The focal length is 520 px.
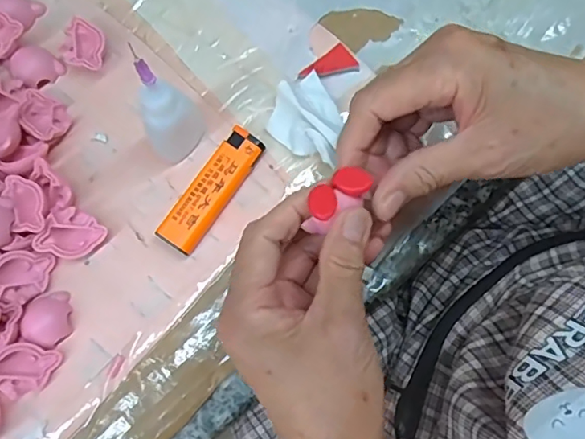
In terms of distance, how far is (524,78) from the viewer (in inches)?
8.35

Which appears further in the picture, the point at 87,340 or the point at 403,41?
the point at 403,41

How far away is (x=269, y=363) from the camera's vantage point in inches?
8.47

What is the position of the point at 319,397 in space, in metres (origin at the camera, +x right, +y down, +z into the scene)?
(0.011, 0.072, 0.208)

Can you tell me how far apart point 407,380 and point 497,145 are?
6.97 inches

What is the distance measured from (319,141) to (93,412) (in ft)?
0.65

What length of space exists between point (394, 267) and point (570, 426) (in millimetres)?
138

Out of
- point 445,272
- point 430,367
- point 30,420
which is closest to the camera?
point 30,420

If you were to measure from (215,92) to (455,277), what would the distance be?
22.1 centimetres

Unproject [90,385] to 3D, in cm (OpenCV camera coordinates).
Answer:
(-11.3, 9.3, 28.9)

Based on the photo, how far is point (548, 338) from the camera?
222mm

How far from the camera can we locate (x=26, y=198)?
0.30 meters

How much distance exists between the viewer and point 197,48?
1.095 ft

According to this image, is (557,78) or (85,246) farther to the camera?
(85,246)

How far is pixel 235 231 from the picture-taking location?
1.014ft

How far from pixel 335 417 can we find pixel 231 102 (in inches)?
7.95

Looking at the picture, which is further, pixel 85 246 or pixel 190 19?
pixel 190 19

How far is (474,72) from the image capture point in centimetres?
21.2

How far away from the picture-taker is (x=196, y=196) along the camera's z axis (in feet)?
0.98

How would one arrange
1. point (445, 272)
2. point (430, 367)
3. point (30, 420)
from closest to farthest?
point (30, 420) → point (430, 367) → point (445, 272)

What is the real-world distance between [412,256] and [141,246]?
0.533ft

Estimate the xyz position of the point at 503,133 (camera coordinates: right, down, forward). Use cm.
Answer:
(9.0, -3.7, 22.2)

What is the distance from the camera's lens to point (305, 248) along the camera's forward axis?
0.864 ft
